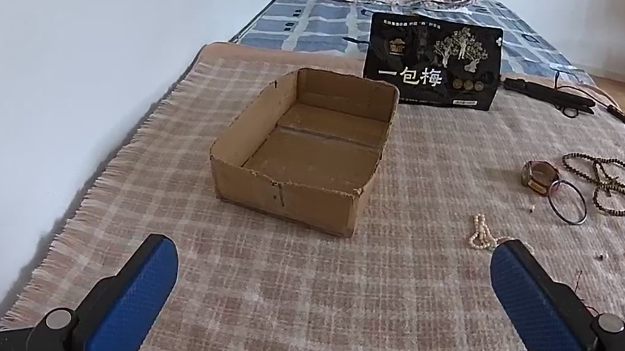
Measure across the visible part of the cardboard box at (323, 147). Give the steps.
True span ≈ 18.8 cm
Edge pixels: (234, 119), (377, 164)
Span in pixels = √((377 − 234)² + (164 − 119)²) = 150 px
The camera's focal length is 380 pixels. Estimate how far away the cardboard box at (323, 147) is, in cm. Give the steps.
Depth = focal length × true span / span in pixels = 380 × 18.8 / 150 = 47.6 cm
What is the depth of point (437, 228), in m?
0.40
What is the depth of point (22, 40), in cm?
27.8
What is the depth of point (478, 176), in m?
0.47
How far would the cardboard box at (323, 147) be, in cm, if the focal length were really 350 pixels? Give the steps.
Depth = focal length × true span / span in pixels = 350 × 18.8 / 150 = 43.9 cm
